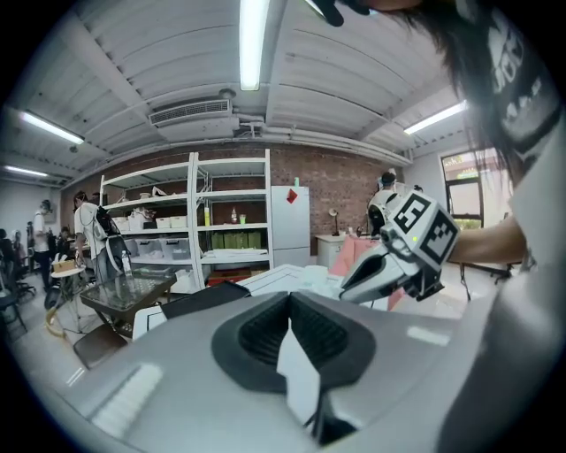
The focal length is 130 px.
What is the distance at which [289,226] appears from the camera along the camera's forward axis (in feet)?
5.918

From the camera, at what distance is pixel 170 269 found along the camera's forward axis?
1561 millimetres

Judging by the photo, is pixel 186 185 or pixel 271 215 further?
pixel 186 185

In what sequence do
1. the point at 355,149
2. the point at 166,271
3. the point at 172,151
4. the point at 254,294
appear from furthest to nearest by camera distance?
the point at 355,149 > the point at 172,151 > the point at 166,271 > the point at 254,294

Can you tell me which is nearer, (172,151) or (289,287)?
(289,287)

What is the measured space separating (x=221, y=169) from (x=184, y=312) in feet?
6.614

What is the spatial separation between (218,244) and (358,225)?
9.109 ft

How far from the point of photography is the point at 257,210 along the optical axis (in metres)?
2.247

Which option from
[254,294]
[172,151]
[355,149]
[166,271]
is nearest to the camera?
[254,294]

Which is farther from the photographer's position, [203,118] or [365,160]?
[365,160]

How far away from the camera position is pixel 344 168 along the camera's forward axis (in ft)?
8.609

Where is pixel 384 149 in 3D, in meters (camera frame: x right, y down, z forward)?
(2.189, -1.704, 2.330)

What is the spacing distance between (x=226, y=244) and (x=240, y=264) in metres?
0.553

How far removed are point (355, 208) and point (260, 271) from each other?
233.9 cm

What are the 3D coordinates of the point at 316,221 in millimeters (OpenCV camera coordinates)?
(588, -93, 2539)

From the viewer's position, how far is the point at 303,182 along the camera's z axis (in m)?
2.456

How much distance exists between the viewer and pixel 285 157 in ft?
7.728

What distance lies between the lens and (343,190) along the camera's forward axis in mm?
2639

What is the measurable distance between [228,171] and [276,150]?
3.255 ft

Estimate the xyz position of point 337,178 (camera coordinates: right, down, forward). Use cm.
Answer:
(107.7, -100.8, 259.7)

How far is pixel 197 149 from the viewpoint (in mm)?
2006

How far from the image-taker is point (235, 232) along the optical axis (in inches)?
76.41

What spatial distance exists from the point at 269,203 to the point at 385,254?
61.61 inches
